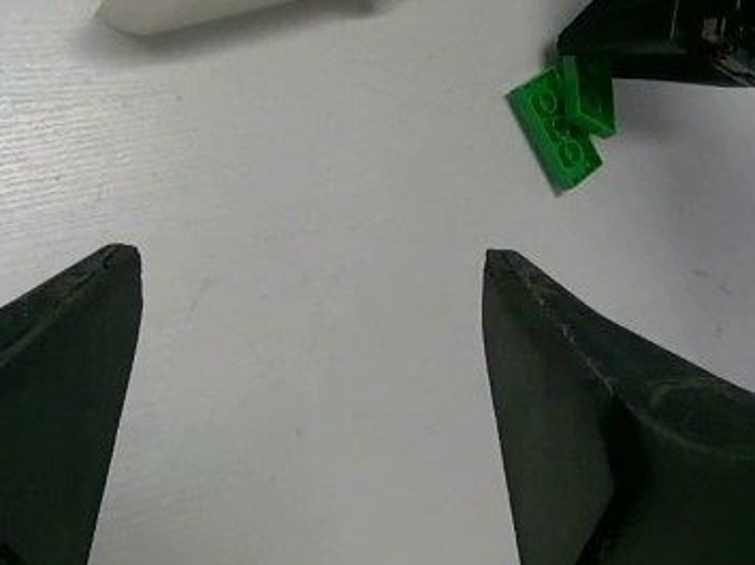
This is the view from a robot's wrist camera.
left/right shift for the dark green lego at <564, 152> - 12.9 cm right
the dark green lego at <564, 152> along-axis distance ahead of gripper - 22.2 cm
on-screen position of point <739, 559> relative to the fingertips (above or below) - below
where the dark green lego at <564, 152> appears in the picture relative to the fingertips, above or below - above
